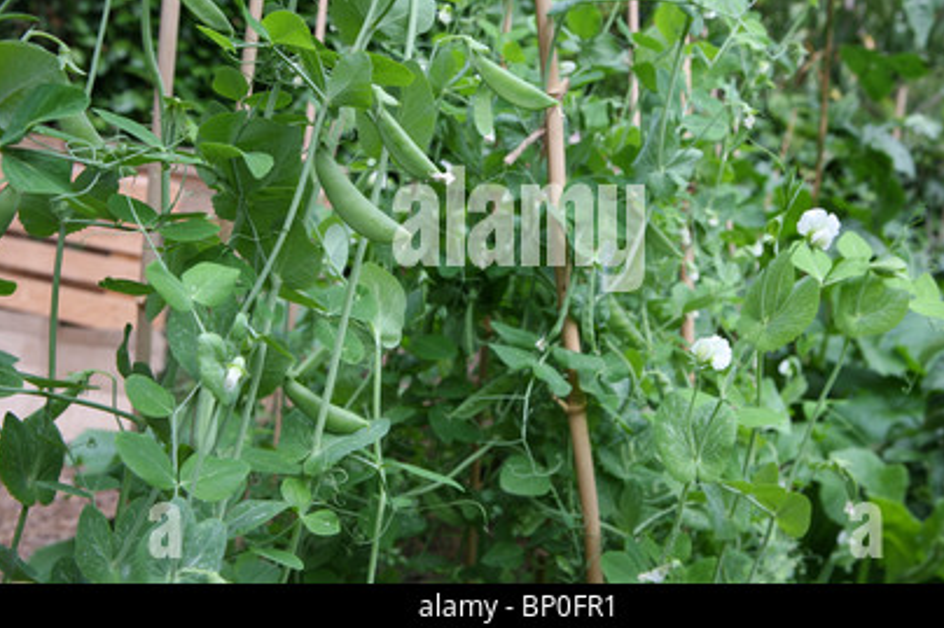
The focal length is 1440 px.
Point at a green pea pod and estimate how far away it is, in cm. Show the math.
Pixel: (354, 201)
Endpoints: (316, 152), (391, 241)
Size in pixels = √((391 − 316)² + (241 − 152)²) = 116 px
Physical size ≈ 6.6 cm
Distance = focal length × physical size ÷ size in pixels = 1440 × 6.6 ÷ 116 = 81.9 cm
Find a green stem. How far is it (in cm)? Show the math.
Pixel: (379, 470)
Endpoints: (375, 582), (379, 337)
Size in pixels = √((379 − 375)² + (582 − 337)²) = 245 px
Physical size ≈ 15.7 cm
Distance = focal length × physical size ÷ size in pixels = 1440 × 15.7 ÷ 245 = 92.3 cm
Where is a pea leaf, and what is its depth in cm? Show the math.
Pixel: (695, 435)
Endpoints: (685, 391), (702, 477)
Size in pixels = √((702 − 685)² + (477 − 391)²) = 88 px
Physical size ≈ 5.9 cm
Distance = focal length × physical size ÷ size in pixels = 1440 × 5.9 ÷ 88 = 96.5 cm
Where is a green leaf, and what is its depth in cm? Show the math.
Pixel: (779, 306)
Endpoints: (758, 349), (790, 257)
Size in pixels = √((790 − 758)² + (349 − 257)²) = 97 px
Physical size ≈ 6.5 cm
Distance = focal length × physical size ÷ size in pixels = 1440 × 6.5 ÷ 97 = 96.5 cm
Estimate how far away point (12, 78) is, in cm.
77.1
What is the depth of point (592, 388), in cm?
104.5
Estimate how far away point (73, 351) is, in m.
1.683
